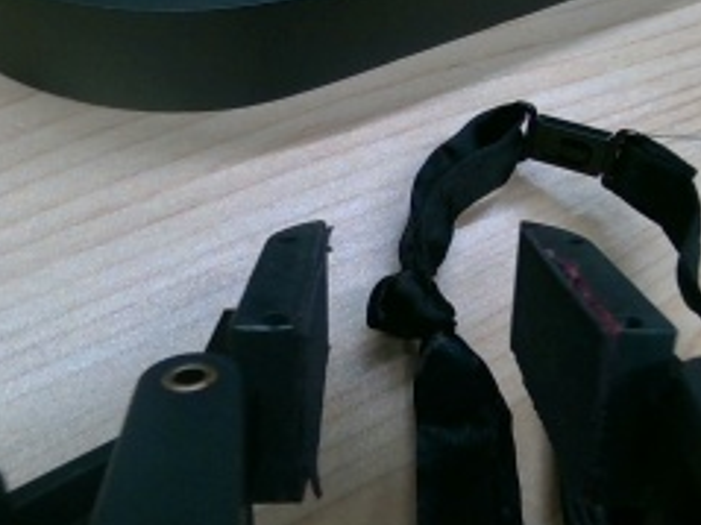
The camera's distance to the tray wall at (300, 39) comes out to 13.2 centimetres.
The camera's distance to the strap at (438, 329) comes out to 9.6 centimetres.
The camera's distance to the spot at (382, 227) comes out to 13.6 centimetres.
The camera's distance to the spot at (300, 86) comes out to 14.6 centimetres.
